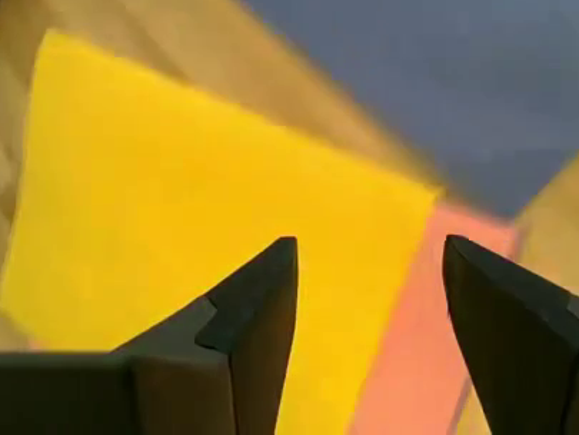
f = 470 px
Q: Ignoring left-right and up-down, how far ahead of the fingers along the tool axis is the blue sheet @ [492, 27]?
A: About 3.9 inches.
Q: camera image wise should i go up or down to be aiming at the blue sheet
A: That's a move up.
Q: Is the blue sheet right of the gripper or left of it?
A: Looks like right.
